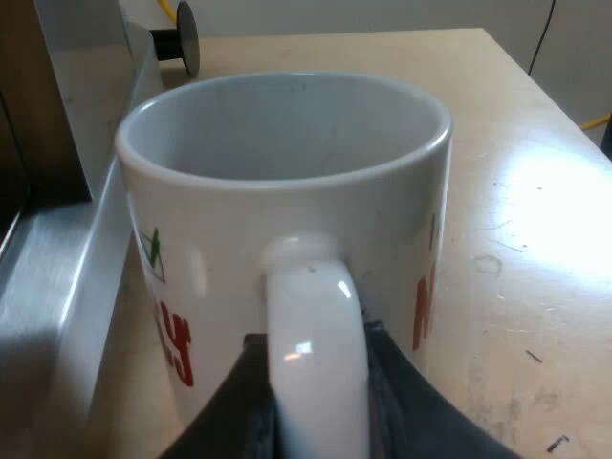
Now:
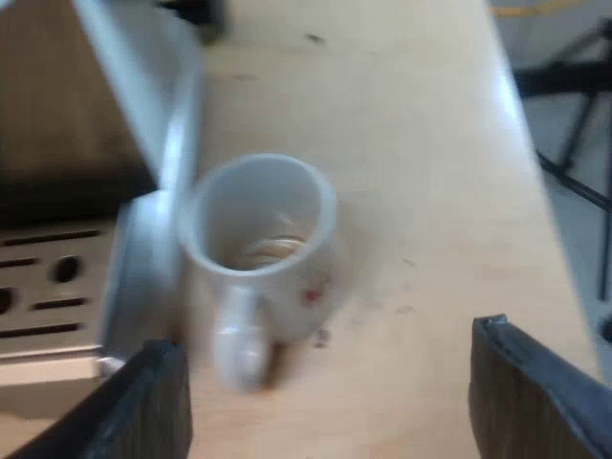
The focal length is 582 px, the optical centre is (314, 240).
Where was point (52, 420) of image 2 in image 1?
out of view
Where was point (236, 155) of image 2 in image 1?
hidden
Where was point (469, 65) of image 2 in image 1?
[532, 123]
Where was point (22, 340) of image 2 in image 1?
out of view
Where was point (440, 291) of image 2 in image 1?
[594, 402]
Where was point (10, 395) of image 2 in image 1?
out of view
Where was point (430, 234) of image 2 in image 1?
[547, 312]
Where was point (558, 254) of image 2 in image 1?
out of view
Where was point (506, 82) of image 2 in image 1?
[586, 142]
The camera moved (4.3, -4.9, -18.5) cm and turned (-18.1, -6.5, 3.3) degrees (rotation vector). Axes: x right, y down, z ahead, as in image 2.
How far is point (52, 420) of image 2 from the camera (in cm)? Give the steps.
In image 1: out of view, so can't triangulate
Estimated depth ~ 37.2 cm
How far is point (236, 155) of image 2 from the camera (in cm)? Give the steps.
In image 1: hidden, so can't triangulate
Estimated depth ~ 48.1 cm
